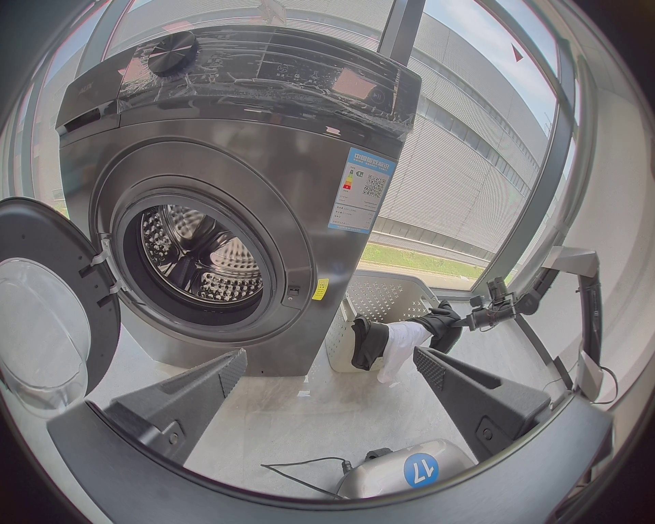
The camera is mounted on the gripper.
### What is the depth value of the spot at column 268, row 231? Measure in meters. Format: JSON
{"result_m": 0.26}

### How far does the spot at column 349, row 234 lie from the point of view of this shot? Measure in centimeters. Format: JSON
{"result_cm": 27}

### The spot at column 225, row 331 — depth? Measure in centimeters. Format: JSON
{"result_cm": 38}

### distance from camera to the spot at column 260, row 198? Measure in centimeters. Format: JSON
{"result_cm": 22}

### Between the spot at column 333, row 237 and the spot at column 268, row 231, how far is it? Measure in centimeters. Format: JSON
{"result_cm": 10}

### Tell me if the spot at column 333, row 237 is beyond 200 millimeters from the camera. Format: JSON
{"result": true}

